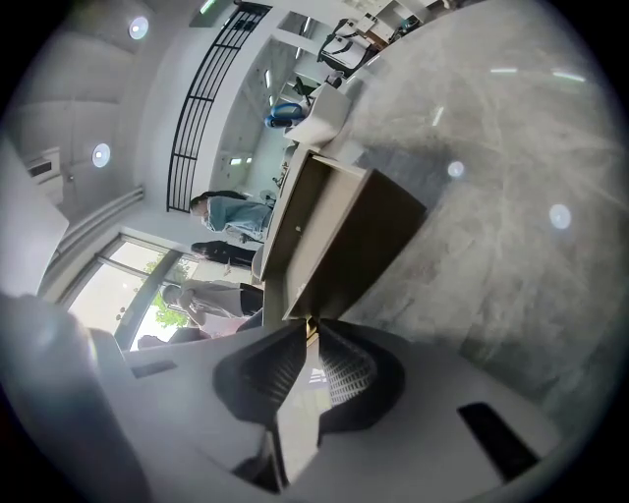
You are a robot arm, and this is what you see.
[request] Please identify which of the point at 207,152 and the point at 242,310 is nearest the camera. Tell me briefly.
[reply] The point at 242,310 is nearer the lens.
[request] What is the Euclidean distance between the point at 180,274 and the point at 273,284? Tell me briefly.
[reply] That's roughly 3.74 m.
[request] The point at 273,284 closer than the point at 202,186? Return a boolean.
[reply] true
[request] Distance from camera: which is greater, the point at 200,175 or the point at 180,274? Tell me briefly.
[reply] It would be the point at 200,175.
[request] Depth of the point at 296,122 from the viewer? Tell me briefly.
[reply] The depth is 0.23 m.
